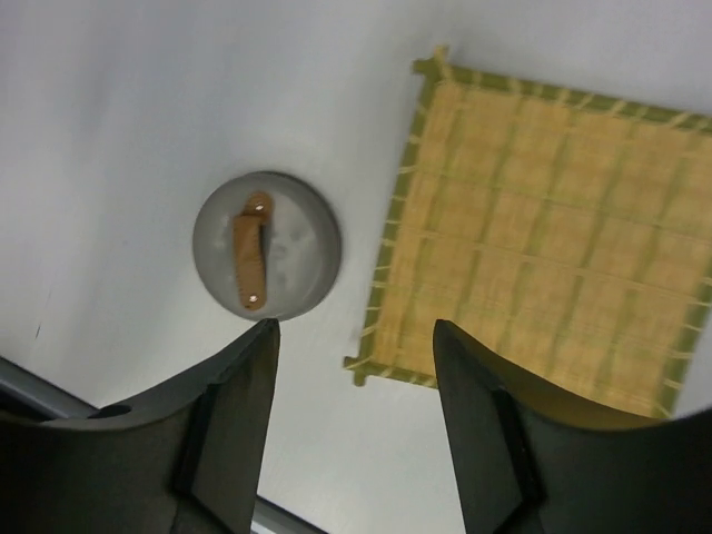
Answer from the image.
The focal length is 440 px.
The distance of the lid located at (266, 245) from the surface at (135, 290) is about 136 millimeters.
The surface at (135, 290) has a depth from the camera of 351 millimeters.
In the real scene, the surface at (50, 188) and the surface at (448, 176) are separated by 314 millimeters, point to point.
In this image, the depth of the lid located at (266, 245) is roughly 295 millimeters.
